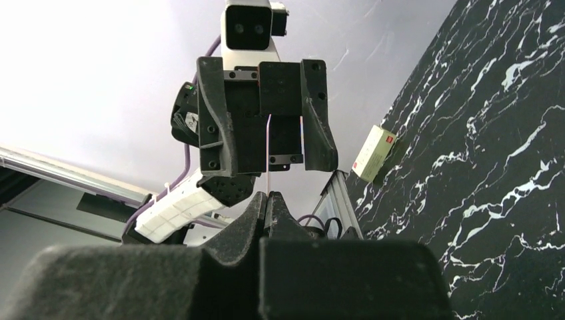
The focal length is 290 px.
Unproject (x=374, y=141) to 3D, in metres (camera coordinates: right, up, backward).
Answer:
(0.195, 0.045, -0.613)

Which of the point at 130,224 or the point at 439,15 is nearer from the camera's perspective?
the point at 130,224

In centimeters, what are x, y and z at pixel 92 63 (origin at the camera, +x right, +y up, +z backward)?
(-44.4, 23.3, -66.5)

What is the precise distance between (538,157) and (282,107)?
28.9cm

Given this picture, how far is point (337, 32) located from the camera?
0.637 meters

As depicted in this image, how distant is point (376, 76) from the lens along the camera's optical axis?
0.681 metres

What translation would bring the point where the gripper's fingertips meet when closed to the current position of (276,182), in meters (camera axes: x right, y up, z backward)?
(-0.012, -0.038, -0.684)

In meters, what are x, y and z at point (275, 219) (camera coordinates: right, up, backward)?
(-0.003, -0.019, -0.101)

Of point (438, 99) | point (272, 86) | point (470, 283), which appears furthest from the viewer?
point (438, 99)

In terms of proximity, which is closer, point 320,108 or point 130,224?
point 320,108

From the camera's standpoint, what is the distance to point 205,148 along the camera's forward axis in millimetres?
237

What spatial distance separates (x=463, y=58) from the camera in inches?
19.27

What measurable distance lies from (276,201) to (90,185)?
0.863 m

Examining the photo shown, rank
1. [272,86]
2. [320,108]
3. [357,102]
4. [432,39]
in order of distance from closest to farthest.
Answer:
1. [320,108]
2. [272,86]
3. [432,39]
4. [357,102]

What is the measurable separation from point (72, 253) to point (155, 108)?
766 millimetres

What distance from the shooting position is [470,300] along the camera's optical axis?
0.325 metres

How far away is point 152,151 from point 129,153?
0.212 ft

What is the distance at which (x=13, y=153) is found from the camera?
77.5cm

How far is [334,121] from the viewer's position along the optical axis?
0.738 metres

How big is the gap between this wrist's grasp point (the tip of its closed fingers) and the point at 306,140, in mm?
108

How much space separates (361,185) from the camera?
66.7cm

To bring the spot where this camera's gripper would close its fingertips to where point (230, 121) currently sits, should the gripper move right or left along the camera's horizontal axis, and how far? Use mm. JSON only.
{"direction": "left", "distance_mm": 30}

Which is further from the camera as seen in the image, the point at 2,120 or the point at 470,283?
the point at 2,120

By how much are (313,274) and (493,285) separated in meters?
0.376

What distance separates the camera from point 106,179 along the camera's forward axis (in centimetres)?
82.1

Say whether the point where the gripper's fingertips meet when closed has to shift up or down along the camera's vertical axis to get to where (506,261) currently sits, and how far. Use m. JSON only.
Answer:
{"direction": "down", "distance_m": 0.088}

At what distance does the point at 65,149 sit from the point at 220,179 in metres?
0.661
